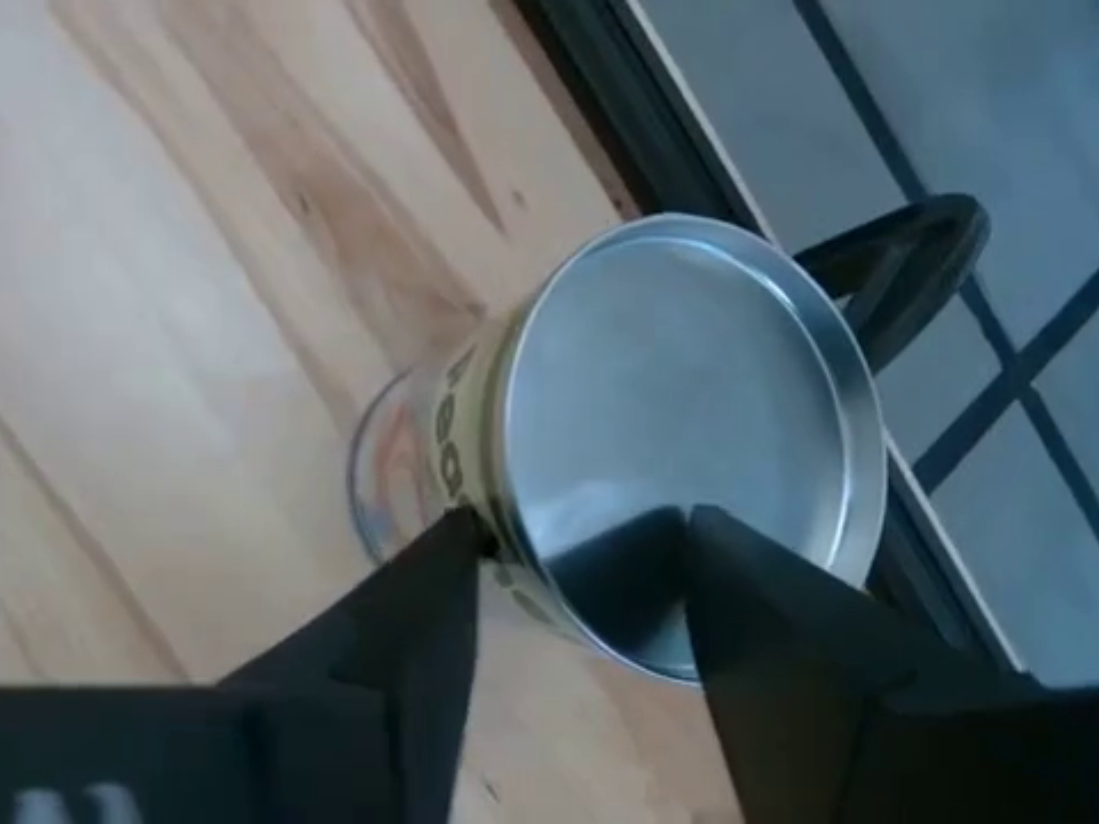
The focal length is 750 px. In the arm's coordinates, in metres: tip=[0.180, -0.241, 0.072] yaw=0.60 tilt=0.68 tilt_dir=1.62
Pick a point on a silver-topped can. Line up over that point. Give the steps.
Silver-topped can: pixel (685, 436)
Where the gripper would land: (577, 541)
Gap right in the picture ≈ 0.019 m
Gap up in the picture ≈ 0.017 m
Picture right, in the arm's axes = (cos(yaw), sin(yaw)) = (cos(0.60), sin(0.60)) = (0.825, 0.565)
Picture up, in the arm's axes = (-sin(yaw), cos(yaw)) = (-0.565, 0.825)
Move = gap right × picture right + gap up × picture up = 0.019 × (0.825, 0.565) + 0.017 × (-0.565, 0.825) = (0.006, 0.025) m
New position = tip + move = (0.180, -0.241) + (0.006, 0.025) = (0.186, -0.216) m
Length of the move = √(0.006² + 0.025²) = 0.026 m
Lined up before the move (within 0.02 m)? 0.026 ≥ 0.02, so no
